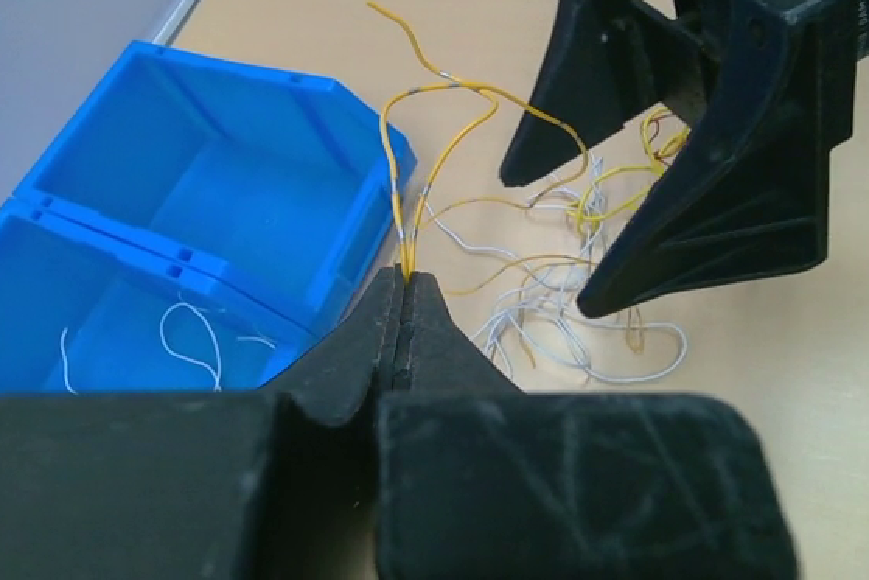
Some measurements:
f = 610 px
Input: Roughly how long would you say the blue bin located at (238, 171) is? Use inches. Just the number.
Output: 9.8
